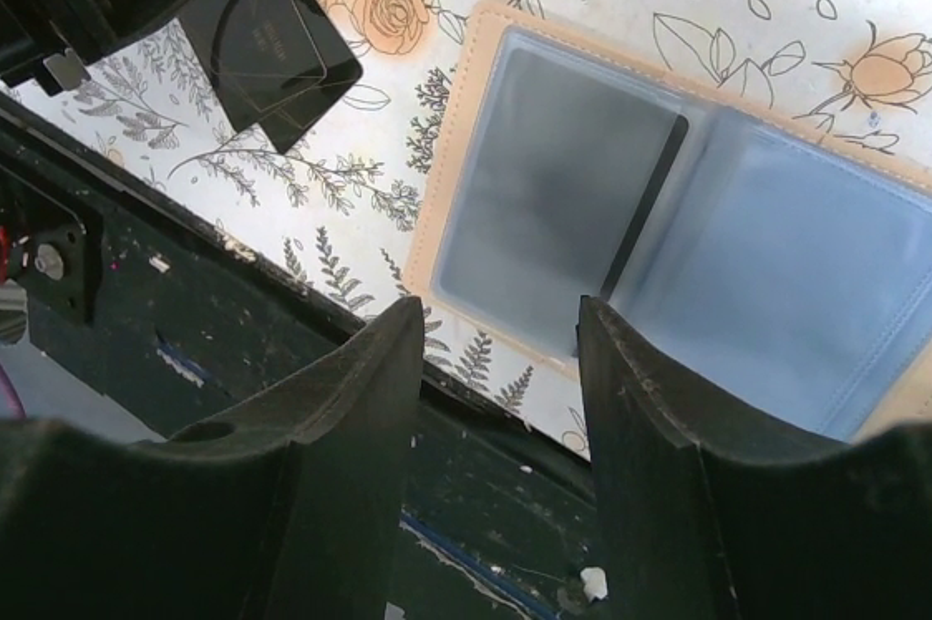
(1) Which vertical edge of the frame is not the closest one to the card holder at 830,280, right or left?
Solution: Left.
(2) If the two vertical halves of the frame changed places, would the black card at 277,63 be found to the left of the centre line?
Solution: No.
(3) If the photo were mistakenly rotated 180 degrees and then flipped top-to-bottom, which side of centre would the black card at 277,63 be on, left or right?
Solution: Right.
